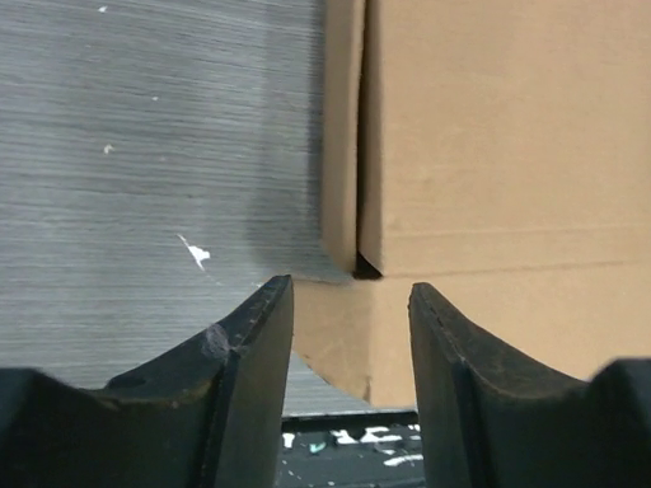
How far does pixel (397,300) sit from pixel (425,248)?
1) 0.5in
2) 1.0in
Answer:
2) 1.0in
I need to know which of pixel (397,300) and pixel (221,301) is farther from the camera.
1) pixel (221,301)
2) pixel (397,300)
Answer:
1) pixel (221,301)
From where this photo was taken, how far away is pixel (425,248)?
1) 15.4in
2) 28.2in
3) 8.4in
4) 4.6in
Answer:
3) 8.4in
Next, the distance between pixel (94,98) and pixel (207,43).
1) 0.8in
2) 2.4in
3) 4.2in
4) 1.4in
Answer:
2) 2.4in
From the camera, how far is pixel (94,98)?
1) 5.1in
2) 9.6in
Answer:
2) 9.6in
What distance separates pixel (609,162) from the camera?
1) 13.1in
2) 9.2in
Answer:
2) 9.2in
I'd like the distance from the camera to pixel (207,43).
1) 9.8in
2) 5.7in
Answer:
1) 9.8in
